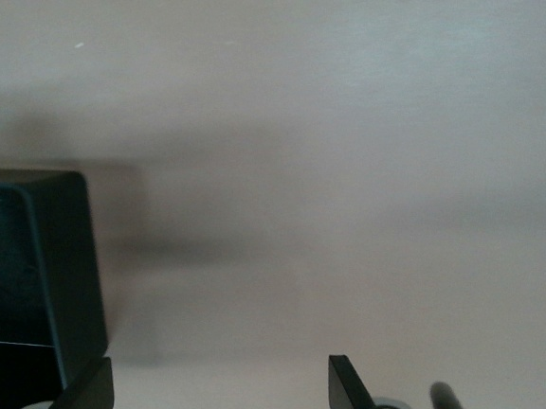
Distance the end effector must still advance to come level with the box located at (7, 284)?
approximately 24.0 cm
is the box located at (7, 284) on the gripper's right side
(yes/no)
no
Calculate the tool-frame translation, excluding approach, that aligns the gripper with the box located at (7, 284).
25.1 cm left / 3.0 cm down
